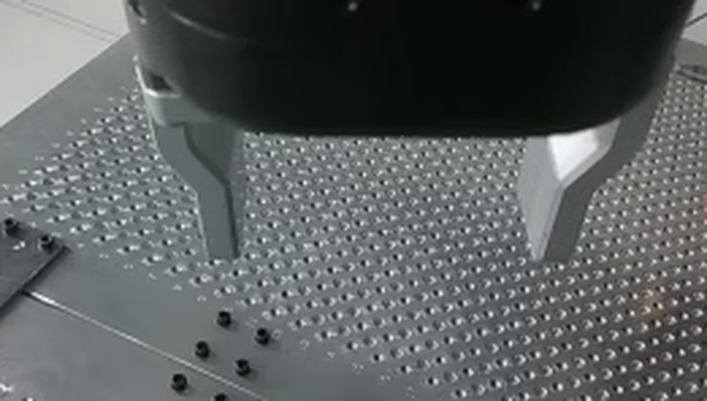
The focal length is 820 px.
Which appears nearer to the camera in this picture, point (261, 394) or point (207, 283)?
point (261, 394)

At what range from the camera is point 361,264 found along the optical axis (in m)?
0.63

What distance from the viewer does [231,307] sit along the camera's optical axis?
1.897 ft

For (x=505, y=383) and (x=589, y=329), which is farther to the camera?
(x=589, y=329)

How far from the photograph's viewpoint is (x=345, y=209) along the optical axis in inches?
26.67

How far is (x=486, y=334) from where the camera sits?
60.4 cm

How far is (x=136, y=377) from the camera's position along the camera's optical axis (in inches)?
20.49

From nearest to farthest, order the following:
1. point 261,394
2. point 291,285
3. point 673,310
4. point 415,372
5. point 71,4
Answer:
point 261,394
point 415,372
point 291,285
point 673,310
point 71,4

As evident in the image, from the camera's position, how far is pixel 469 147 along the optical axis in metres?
0.77

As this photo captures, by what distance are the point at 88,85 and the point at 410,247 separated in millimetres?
329

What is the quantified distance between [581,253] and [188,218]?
32.3 cm

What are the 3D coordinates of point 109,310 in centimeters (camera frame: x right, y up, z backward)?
(-16.5, -7.4, -55.5)

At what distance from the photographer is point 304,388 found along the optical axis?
539 mm

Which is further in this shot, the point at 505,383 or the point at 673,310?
the point at 673,310

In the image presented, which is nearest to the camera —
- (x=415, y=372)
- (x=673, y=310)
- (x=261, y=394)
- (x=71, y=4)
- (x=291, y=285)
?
(x=261, y=394)

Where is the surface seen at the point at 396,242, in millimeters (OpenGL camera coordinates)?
(35, -34, -659)

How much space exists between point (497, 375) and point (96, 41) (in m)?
1.68

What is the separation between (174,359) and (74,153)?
0.730 ft

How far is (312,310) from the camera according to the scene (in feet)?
1.93

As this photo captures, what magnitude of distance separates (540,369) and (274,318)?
191 mm

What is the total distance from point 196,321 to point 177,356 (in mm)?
32

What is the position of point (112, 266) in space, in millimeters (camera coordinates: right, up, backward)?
(-172, -47, -584)

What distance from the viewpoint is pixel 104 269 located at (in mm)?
581
